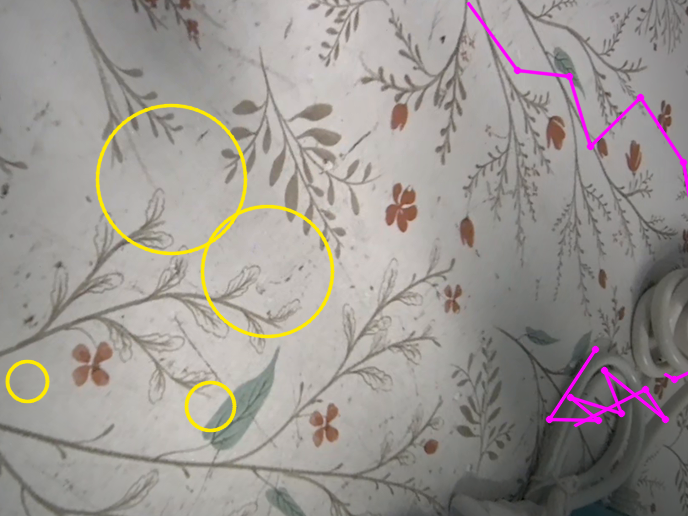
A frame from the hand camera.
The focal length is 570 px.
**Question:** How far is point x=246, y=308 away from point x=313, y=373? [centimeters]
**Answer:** That's roughly 4 cm.

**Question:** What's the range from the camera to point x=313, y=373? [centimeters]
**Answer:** The camera is 20 cm from point x=313, y=373.

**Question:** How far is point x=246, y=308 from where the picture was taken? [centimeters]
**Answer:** That's 18 cm.

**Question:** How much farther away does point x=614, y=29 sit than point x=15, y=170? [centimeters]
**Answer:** Something like 19 cm.

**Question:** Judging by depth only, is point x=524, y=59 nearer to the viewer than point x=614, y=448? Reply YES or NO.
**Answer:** YES

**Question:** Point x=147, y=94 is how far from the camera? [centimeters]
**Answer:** Point x=147, y=94 sits about 15 cm away.

